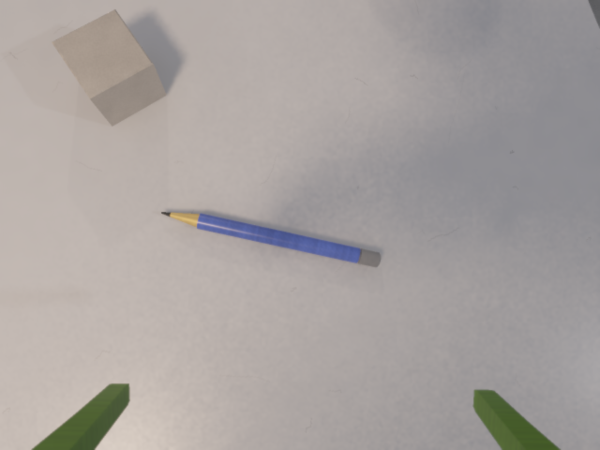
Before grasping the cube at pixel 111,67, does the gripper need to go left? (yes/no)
yes
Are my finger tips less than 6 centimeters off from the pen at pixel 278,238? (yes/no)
no
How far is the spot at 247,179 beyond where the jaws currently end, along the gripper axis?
14.4 centimeters
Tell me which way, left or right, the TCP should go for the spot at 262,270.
left
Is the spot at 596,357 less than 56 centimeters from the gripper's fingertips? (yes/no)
yes
